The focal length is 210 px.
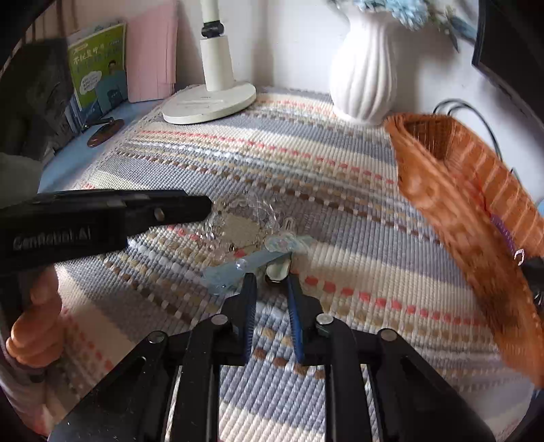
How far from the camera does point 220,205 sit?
6.71 inches

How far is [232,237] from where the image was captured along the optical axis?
153mm

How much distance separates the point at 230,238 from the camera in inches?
5.99

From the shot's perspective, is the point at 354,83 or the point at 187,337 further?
the point at 354,83

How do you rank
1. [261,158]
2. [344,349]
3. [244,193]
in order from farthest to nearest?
[261,158] > [244,193] > [344,349]

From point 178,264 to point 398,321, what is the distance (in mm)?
161

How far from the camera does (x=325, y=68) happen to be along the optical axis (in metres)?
0.275

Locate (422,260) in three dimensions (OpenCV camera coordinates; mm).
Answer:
(123, 28, 136)

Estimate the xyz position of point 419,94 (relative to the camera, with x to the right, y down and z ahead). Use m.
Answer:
(0.251, -0.224, 0.235)

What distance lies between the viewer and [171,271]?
0.137 metres

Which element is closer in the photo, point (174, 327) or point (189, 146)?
point (174, 327)

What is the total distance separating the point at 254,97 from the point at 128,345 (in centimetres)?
34.0

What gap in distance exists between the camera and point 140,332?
0.360 feet

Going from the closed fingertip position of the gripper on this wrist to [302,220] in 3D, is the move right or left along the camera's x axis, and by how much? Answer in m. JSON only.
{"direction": "right", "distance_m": 0.022}

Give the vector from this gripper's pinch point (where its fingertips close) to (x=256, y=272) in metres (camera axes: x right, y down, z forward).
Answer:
(-0.010, -0.007, 0.001)

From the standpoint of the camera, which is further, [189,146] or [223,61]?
[223,61]

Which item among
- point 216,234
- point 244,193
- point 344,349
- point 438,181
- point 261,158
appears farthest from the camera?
point 261,158

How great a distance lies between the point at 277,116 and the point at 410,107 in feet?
0.797

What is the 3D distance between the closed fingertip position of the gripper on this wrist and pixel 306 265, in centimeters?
2.7

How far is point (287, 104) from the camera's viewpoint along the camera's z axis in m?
0.280

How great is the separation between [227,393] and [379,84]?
1.058ft

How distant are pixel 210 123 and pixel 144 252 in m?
0.196

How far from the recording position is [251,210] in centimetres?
16.7

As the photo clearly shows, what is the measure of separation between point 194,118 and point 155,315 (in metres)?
0.246

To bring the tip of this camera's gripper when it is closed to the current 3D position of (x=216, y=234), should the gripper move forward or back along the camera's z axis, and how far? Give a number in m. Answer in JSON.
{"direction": "forward", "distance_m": 0.025}

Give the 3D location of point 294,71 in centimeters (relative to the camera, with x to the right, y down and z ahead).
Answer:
(4.2, -28.0, 30.3)

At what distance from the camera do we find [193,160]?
207mm
